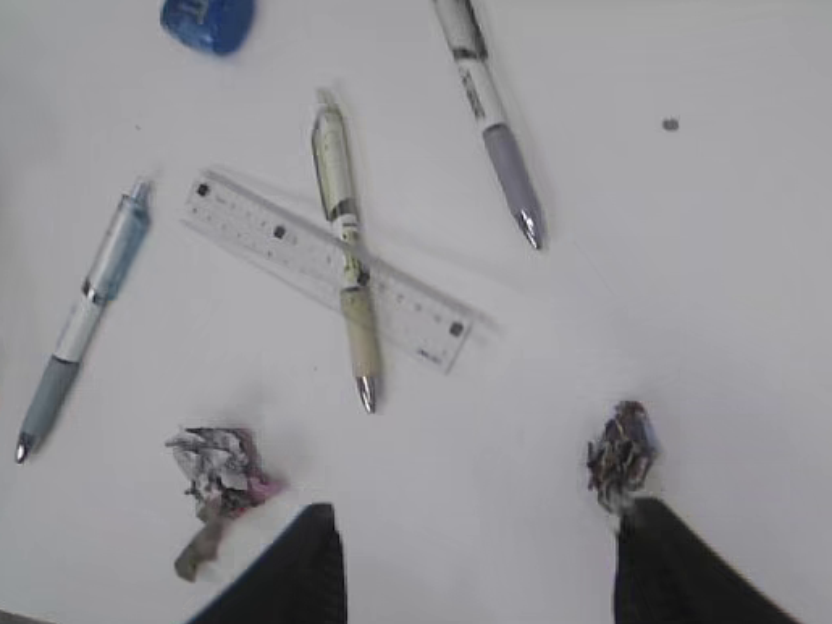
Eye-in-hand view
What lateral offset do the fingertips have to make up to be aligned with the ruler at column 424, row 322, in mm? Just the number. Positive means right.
-17

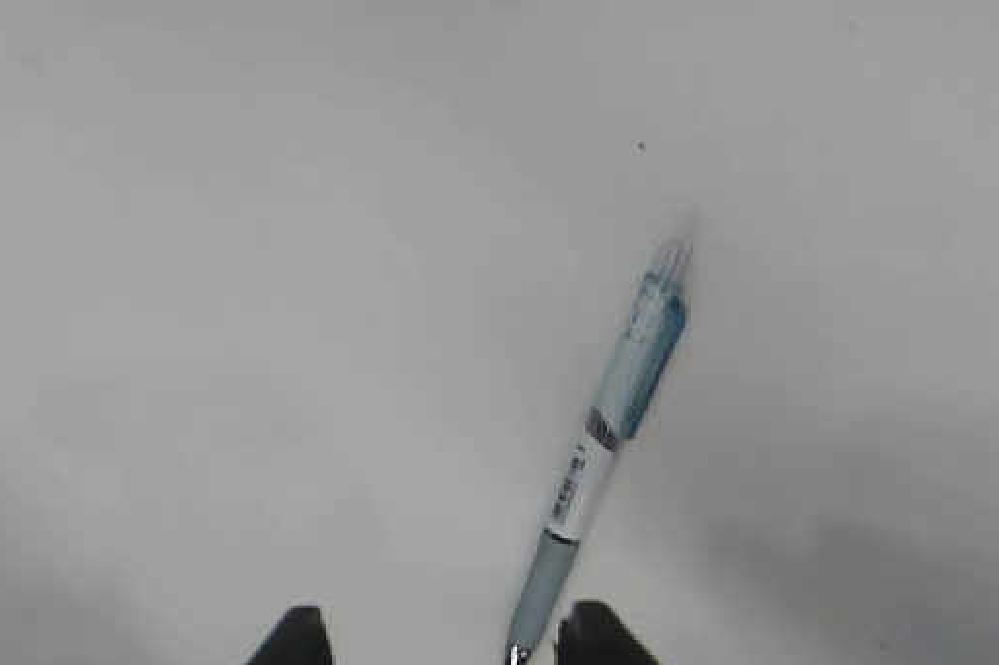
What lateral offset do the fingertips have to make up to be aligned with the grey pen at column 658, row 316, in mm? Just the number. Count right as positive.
66

